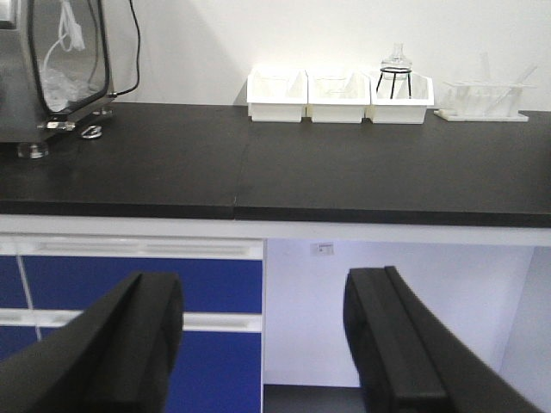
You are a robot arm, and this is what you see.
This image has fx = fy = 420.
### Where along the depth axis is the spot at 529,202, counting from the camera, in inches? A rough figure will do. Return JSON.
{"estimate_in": 26}

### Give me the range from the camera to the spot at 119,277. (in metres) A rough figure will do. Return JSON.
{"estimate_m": 0.71}

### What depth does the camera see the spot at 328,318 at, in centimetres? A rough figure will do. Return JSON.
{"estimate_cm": 116}

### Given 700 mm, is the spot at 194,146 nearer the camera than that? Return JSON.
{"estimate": false}

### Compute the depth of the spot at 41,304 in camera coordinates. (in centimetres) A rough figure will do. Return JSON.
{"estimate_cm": 73}

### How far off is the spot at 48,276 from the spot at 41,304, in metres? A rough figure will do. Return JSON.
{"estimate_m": 0.06}

